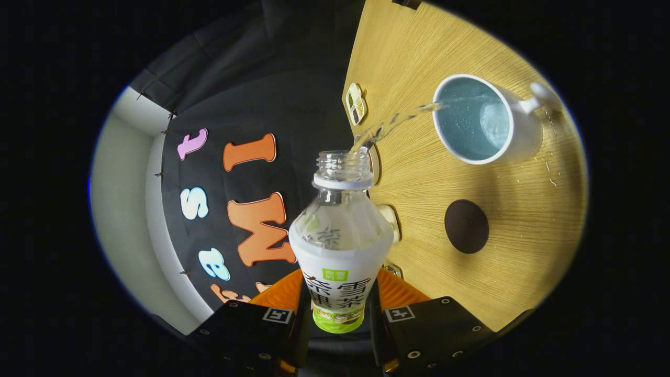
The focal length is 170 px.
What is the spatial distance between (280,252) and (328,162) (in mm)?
748

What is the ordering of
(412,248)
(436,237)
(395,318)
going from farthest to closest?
(412,248), (436,237), (395,318)

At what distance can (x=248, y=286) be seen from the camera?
26.87 inches

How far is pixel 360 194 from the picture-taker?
0.285 feet

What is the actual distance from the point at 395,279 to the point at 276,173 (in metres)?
0.747

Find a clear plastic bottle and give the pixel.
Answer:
(340, 235)

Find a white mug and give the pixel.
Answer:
(484,123)

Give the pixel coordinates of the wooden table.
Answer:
(523, 273)

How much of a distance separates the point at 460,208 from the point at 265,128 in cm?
90.5

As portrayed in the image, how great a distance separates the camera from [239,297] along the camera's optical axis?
67.1 centimetres

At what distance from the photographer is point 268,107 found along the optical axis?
782mm

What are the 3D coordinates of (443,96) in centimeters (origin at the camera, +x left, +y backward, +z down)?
(-8.8, -10.2, -9.6)

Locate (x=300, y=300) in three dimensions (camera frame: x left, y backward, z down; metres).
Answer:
(0.025, -0.088, 0.077)

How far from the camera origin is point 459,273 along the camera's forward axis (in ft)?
0.818

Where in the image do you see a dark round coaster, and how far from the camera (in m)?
(467, 226), 0.233 m

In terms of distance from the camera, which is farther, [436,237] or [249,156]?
[249,156]

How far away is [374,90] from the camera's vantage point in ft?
1.356

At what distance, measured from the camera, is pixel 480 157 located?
11.5 centimetres

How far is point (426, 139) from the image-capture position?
0.295m

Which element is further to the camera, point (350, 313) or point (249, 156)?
point (249, 156)

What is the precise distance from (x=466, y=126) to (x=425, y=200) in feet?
0.836
